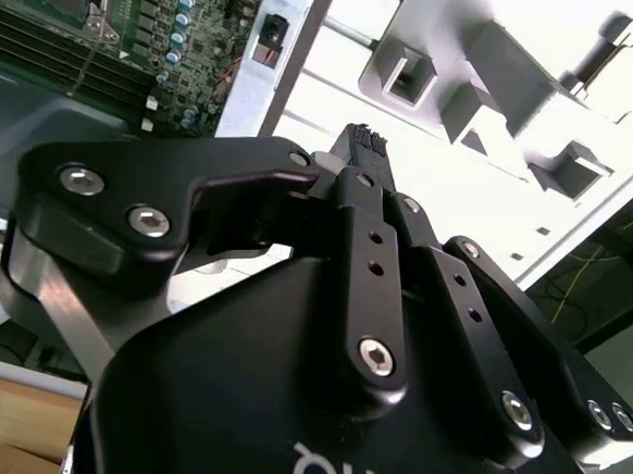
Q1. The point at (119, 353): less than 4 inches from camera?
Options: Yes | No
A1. Yes

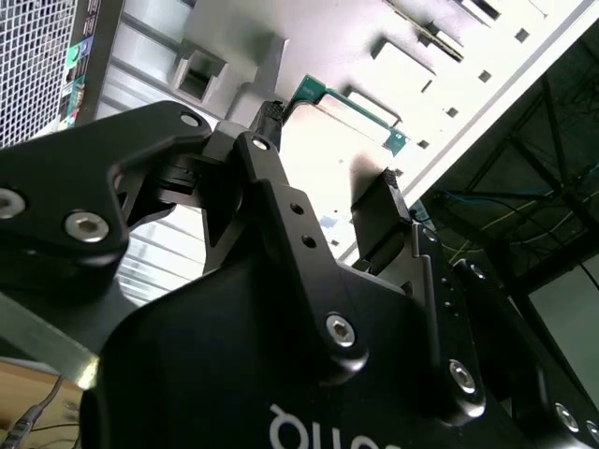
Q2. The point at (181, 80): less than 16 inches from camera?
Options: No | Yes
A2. Yes

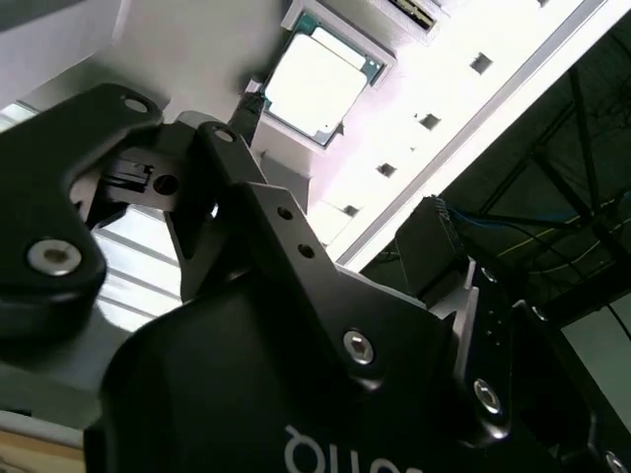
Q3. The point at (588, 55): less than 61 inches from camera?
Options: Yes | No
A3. Yes

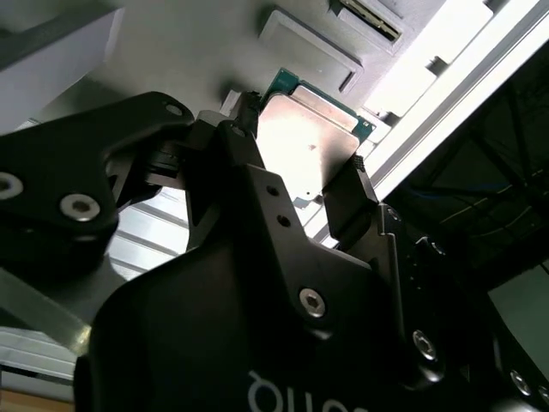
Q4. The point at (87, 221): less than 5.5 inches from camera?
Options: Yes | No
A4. Yes

